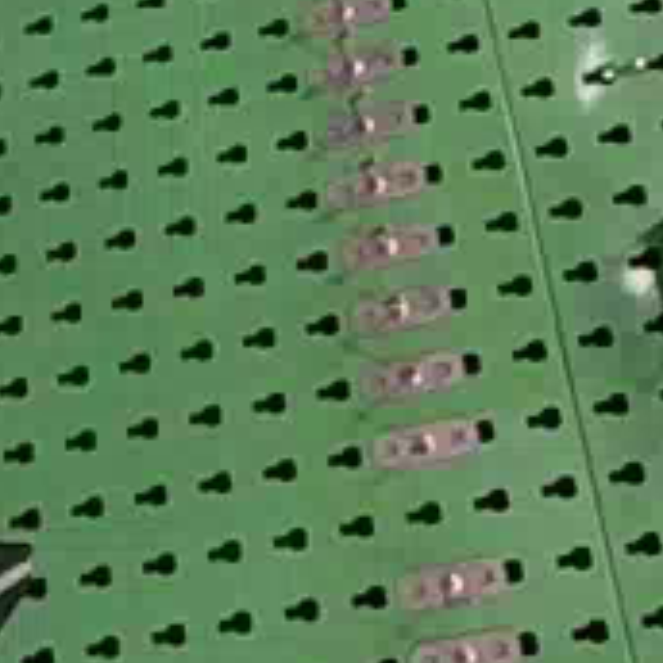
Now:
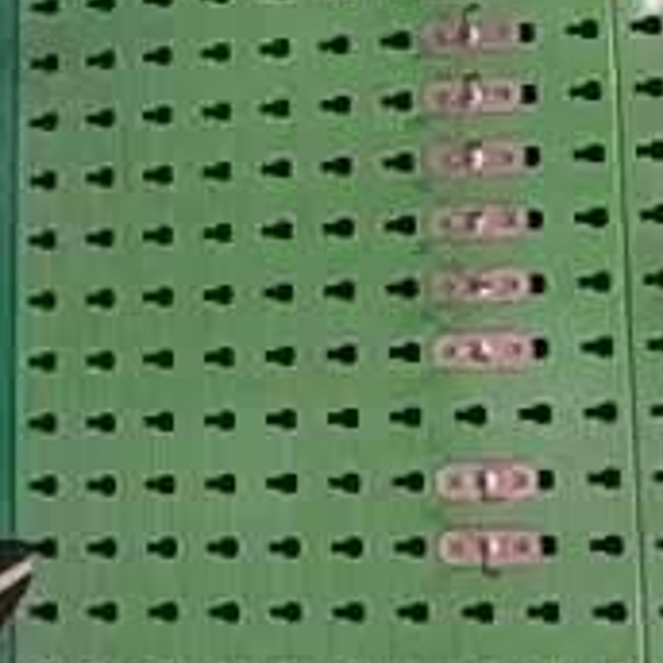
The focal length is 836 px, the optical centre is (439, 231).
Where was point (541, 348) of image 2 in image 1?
[486, 431]
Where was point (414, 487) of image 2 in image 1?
[377, 603]
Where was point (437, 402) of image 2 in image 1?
[387, 507]
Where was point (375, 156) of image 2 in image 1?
[288, 259]
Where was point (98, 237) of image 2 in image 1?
[10, 388]
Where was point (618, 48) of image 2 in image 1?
[514, 115]
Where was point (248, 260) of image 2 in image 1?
[170, 388]
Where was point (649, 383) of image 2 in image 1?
[603, 449]
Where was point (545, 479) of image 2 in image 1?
[513, 571]
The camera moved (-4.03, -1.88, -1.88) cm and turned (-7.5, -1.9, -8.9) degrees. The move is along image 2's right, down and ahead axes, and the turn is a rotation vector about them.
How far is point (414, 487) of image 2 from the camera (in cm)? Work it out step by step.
In image 1: (377, 603)
Lens distortion: small
Corrected for the turn = (377, 603) rotated by (7.5, 1.9, 8.9) degrees = (361, 467)
Disparity in x = 361 - 414 = -53 px
Pixels from centre = 361 - 439 = -78 px
Depth = (focal length · move right - pixels from centre · move ahead) / disparity = (836 · (-4.03) - (-78) · (-1.88)) / (-53) = (-3369.08 - 146.64) / (-53) = -3515.72 / (-53) = 66.3 cm
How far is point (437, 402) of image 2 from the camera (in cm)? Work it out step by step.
In image 1: (387, 507)
Lens distortion: small
Corrected for the turn = (387, 507) rotated by (7.5, 1.9, 8.9) degrees = (384, 381)
Disparity in x = 384 - 437 = -53 px
Pixels from centre = 384 - 439 = -55 px
Depth = (focal length · move right - pixels from centre · move ahead) / disparity = (836 · (-4.03) - (-55) · (-1.88)) / (-53) = (-3369.08 - 103.4) / (-53) = -3472.48 / (-53) = 65.5 cm
